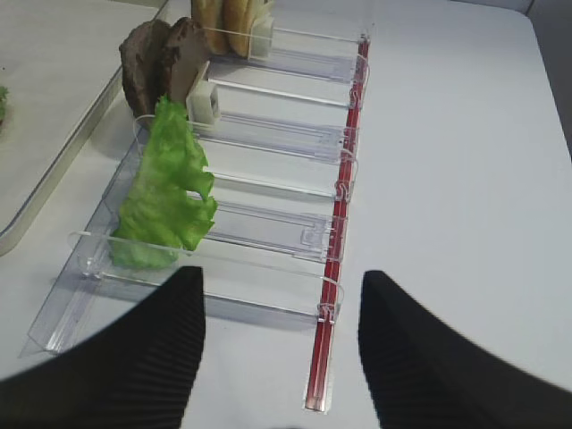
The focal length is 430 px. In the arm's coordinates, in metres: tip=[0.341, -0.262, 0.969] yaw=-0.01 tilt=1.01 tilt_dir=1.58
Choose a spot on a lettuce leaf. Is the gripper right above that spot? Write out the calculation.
Lettuce leaf: pixel (159, 214)
Going straight down, the gripper lands at: (290, 413)
Offset right in the picture ≈ -0.087 m
Offset up in the picture ≈ 0.111 m
Picture right, in the arm's axes = (cos(yaw), sin(yaw)) = (cos(-0.01), sin(-0.01)) = (1.000, -0.010)
Picture up, in the arm's axes = (-sin(yaw), cos(yaw)) = (0.010, 1.000)
Move = offset right × picture right + offset up × picture up = -0.087 × (1.000, -0.010) + 0.111 × (0.010, 1.000) = (-0.086, 0.112) m
Goal = tip + move = (0.341, -0.262) + (-0.086, 0.112) = (0.255, -0.150) m
Length of the move = √((-0.086)² + 0.112²) = 0.141 m
Lined up (within 0.02 m)? 0.141 ≥ 0.02, so no
